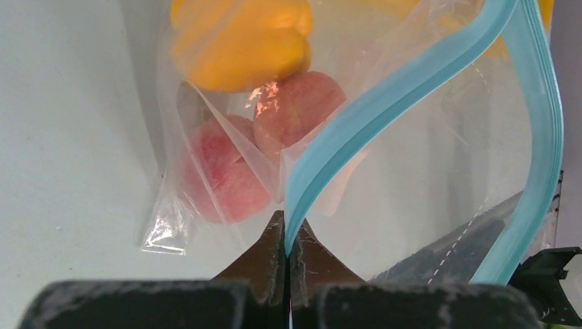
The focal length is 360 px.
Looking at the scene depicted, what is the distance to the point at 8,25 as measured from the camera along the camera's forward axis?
0.664 ft

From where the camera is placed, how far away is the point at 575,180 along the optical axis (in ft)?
2.099

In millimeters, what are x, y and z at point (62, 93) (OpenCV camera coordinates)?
(-142, -44, 221)

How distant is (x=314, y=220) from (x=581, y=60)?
1.847 ft

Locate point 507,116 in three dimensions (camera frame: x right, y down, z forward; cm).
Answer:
(31.8, -7.1, 51.9)

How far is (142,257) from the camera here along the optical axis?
0.265 meters

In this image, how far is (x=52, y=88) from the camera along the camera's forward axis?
0.715 ft

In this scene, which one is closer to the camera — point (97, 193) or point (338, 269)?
point (338, 269)

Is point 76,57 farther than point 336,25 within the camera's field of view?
No

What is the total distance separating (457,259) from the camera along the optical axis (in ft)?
1.655

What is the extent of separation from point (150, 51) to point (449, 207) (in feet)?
1.344

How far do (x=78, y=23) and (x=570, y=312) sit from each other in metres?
0.526

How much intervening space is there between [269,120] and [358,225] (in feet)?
0.704

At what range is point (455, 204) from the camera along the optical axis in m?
0.485

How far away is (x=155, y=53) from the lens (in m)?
0.247

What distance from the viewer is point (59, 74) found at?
21.9cm

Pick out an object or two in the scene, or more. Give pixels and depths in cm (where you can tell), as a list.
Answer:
- yellow-orange fruit [242,32]: 20.1 cm
- teal zipper [371,115]

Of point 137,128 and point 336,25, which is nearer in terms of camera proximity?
point 137,128
